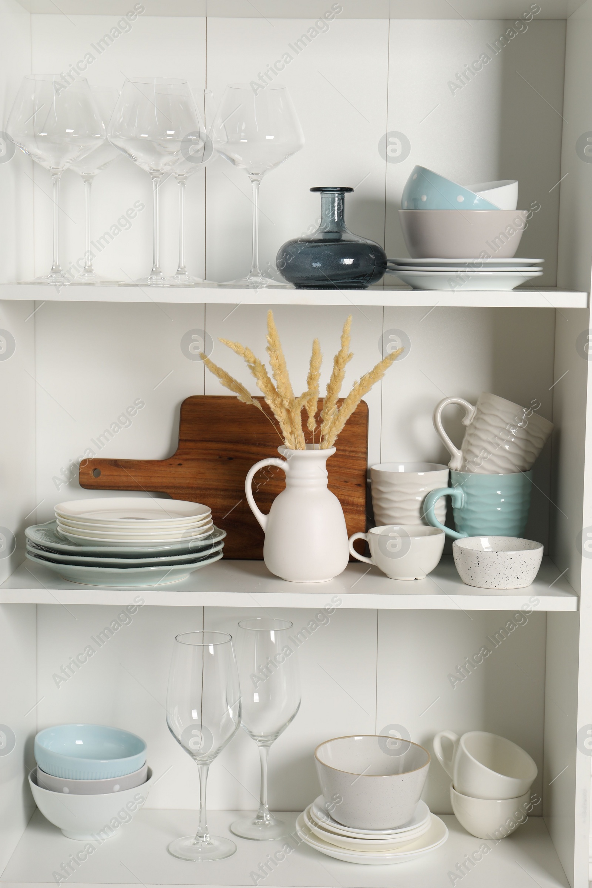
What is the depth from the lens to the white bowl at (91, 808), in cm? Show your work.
Edge pixels: (29, 785), (153, 782)
Actual span across the line of sight ~ 17.5 cm
Span in the image = sqrt((153 - 29)**2 + (785 - 782)**2) = 124 px
Focal length ~ 860 px
Depth = focal length * actual span / span in the image = 860 * 17.5 / 124 = 121.4 cm
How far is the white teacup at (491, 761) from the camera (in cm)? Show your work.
Edge pixels: (440, 764), (536, 766)
Actual span across the line of sight ~ 14.4 cm
Span in the image = sqrt((536 - 440)**2 + (766 - 764)**2) = 96 px
Depth = focal length * actual span / span in the image = 860 * 14.4 / 96 = 129.0 cm
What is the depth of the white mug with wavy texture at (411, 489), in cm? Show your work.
Edge pixels: (370, 486), (448, 486)
Actual span across the line of sight ~ 11.2 cm
Span in the image = 448 - 370 = 78 px
Depth = focal length * actual span / span in the image = 860 * 11.2 / 78 = 123.5 cm
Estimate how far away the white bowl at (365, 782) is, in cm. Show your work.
Edge pixels: (316, 766), (429, 766)
Actual span across the line of sight ~ 15.7 cm
Span in the image = 429 - 316 = 113 px
Depth = focal length * actual span / span in the image = 860 * 15.7 / 113 = 119.5 cm
